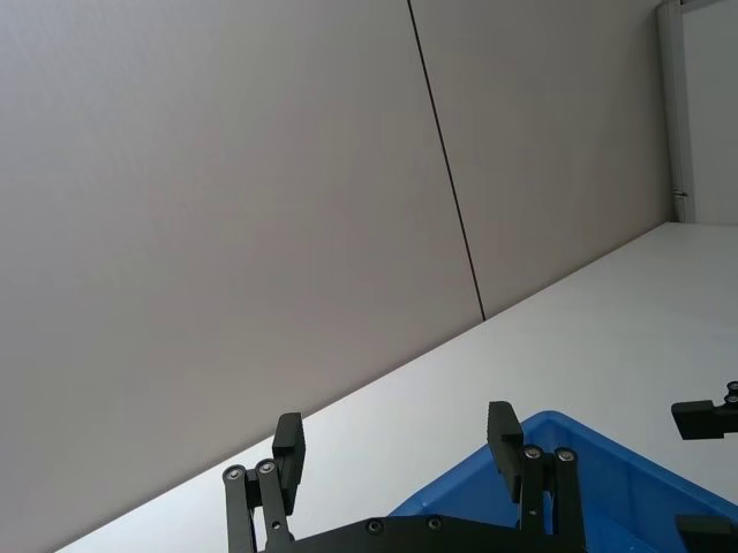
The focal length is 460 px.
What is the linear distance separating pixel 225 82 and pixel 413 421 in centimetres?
39.7

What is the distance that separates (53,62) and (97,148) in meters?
0.076

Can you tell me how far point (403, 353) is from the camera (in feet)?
1.929

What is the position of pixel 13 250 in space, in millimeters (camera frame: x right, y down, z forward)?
(-317, -17, 399)

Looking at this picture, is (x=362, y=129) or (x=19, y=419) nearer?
(x=19, y=419)

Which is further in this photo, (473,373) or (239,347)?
(473,373)

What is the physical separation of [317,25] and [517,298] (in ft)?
1.470

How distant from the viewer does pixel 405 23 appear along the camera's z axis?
52.4 cm

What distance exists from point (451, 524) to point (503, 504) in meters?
0.219

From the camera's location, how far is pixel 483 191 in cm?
61.0

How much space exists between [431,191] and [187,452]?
0.411 m

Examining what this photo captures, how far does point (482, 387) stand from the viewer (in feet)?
1.645

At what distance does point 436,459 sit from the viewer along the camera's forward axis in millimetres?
421

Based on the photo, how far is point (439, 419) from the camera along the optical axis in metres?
0.471

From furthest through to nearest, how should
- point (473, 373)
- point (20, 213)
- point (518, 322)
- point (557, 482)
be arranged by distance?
1. point (518, 322)
2. point (473, 373)
3. point (20, 213)
4. point (557, 482)

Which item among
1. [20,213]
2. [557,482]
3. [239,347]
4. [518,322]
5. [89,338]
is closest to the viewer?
[557,482]

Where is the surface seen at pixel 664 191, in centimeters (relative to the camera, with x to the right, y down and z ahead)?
(50.5, -13.4, 77.4)

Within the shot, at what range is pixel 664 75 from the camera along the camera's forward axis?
0.701 m

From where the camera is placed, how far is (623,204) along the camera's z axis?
735 millimetres

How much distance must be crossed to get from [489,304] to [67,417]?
0.515m

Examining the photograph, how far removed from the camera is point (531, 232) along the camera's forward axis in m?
0.658

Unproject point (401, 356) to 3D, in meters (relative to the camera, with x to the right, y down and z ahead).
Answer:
(0.040, 0.112, 0.589)
